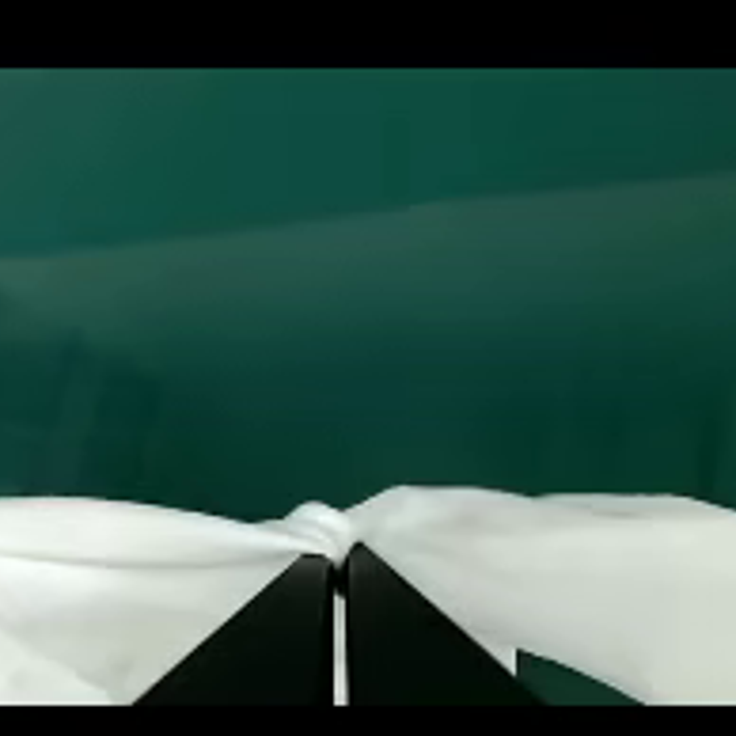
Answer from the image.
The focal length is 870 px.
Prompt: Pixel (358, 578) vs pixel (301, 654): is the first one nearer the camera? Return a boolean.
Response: False

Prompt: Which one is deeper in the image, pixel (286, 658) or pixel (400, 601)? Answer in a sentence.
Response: That would be pixel (400, 601).

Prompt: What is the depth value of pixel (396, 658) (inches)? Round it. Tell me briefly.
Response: 5 inches.

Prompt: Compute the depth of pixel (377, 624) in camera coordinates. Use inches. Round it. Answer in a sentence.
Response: I'd estimate 5 inches.

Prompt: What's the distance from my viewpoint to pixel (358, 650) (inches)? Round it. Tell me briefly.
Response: 5 inches from the camera.

